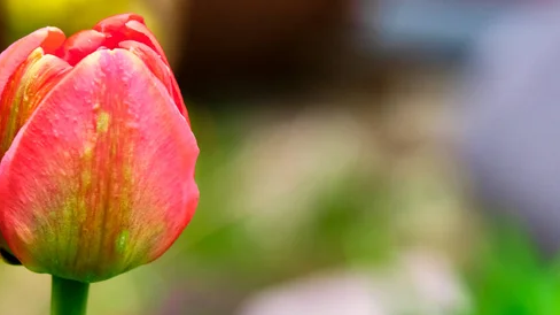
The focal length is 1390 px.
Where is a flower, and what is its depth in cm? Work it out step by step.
Pixel: (80, 152)
Edge pixels: (69, 278), (101, 21)
Size in pixels = sqrt((101 - 69)**2 + (278 - 21)**2) = 259 px
Actual size ~ 6.0 cm
Distance from the camera = focal length * actual size / size in pixels = 1390 * 6.0 / 259 = 32.2 cm
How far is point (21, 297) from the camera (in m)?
0.907
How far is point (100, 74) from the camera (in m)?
0.317
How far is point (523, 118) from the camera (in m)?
1.129
